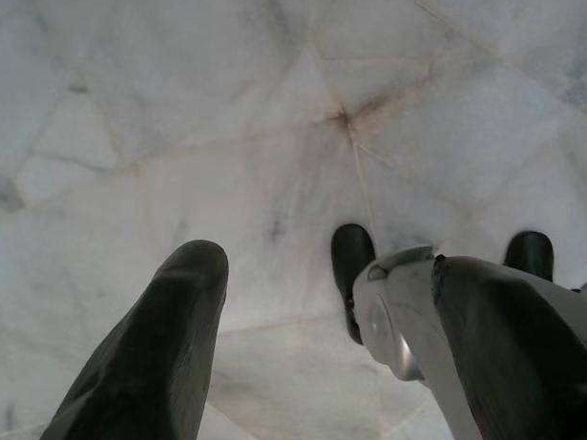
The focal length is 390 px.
Q: Checking: how far is the point at (387, 229) from my camera right now? (in meters) Just the number.
A: 0.642
Q: Checking: how far is the point at (301, 199) from my camera right now? (in meters) Just the number.
A: 0.652
Q: Checking: how far is the point at (403, 399) from my camera right now? (in meters) Just the number.
A: 0.649
Q: Checking: how far is the point at (396, 129) from my camera right now? (in meters) Just the number.
A: 0.637
